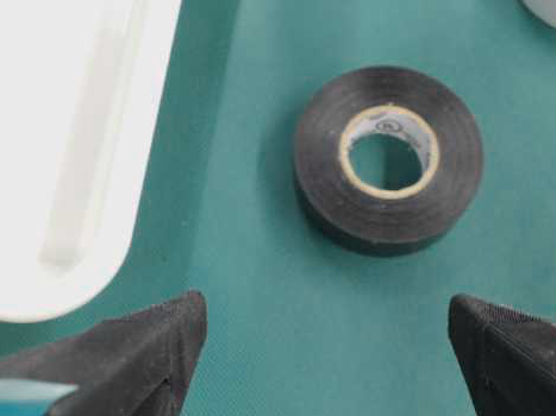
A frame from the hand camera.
How wide does the black tape roll at <395, 101> measure? 6.9 centimeters
